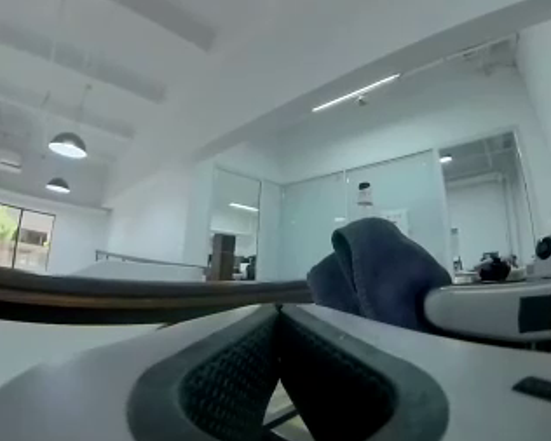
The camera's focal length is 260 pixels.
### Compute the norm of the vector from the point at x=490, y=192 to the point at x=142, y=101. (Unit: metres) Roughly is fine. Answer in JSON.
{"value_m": 7.0}

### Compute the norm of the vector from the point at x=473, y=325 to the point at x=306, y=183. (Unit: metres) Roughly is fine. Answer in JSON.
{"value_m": 5.0}

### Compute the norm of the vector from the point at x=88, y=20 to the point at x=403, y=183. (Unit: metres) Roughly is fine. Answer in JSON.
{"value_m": 5.4}

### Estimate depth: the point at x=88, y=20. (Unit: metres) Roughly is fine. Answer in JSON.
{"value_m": 2.7}

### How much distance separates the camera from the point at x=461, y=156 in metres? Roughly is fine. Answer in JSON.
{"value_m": 3.7}

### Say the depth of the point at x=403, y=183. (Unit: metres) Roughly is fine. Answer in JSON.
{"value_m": 3.8}

